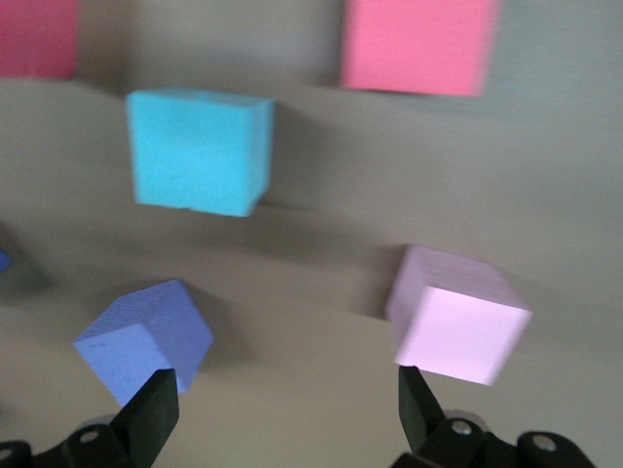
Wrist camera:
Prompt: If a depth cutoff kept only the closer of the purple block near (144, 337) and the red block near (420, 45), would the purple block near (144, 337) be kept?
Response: No.

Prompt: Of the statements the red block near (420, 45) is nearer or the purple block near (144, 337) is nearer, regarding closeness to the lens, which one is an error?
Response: The purple block is nearer.

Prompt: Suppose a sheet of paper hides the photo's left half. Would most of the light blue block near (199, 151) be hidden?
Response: Yes.

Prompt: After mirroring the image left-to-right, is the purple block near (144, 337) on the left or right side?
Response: Right.

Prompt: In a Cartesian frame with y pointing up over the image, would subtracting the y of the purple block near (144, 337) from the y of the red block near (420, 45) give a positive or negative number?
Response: Positive.

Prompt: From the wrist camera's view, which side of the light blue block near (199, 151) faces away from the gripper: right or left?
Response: Left.

